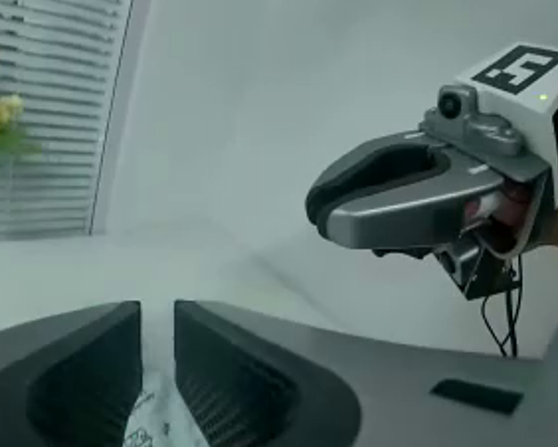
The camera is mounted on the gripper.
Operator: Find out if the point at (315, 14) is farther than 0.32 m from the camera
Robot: Yes
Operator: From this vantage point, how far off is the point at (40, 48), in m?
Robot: I'd estimate 0.287 m.
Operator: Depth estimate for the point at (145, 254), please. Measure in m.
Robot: I'd say 0.523 m.
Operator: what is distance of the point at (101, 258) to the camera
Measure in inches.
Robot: It's roughly 18.1 in from the lens.
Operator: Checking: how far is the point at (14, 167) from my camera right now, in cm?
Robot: Maybe 34.5 cm.
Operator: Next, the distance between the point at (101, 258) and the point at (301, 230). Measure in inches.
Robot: It comes to 14.8 in.
